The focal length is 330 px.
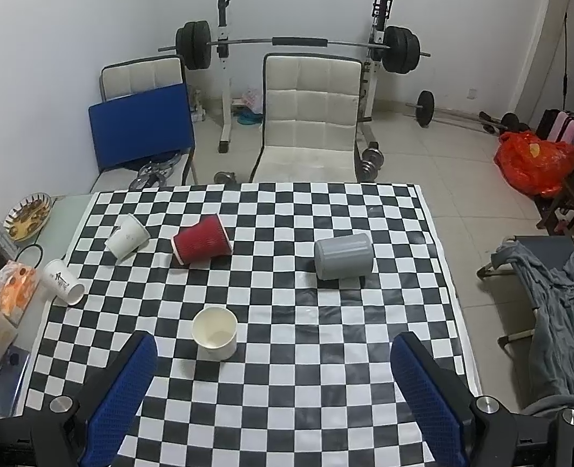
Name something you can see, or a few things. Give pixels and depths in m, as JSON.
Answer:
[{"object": "white paper cup", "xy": [215, 332], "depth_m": 0.524}, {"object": "checkered table", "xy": [303, 419], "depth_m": 0.496}, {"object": "red ribbed cup", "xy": [201, 239], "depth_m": 0.651}, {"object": "grey cup", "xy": [343, 255], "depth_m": 0.627}]

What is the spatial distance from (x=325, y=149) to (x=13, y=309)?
4.360ft

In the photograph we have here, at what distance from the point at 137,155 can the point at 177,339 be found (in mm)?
1077

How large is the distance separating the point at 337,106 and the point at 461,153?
1502 mm

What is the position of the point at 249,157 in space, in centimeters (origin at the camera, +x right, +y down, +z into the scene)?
(-24.2, -49.6, 211.5)

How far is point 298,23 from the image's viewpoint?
2.014m

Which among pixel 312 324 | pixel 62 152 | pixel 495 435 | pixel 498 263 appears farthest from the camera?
pixel 498 263

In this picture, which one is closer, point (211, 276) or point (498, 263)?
point (211, 276)

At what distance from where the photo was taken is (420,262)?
710 millimetres

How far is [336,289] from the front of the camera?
0.661 meters

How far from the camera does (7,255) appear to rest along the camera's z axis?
0.639m

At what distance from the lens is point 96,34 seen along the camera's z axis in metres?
1.147

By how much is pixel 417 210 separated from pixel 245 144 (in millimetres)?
1624

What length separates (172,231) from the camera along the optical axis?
75.2cm

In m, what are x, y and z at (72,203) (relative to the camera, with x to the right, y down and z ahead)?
(-0.612, -0.091, 0.811)

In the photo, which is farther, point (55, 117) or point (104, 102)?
point (104, 102)

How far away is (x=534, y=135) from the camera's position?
2000 millimetres

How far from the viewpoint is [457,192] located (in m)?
1.998
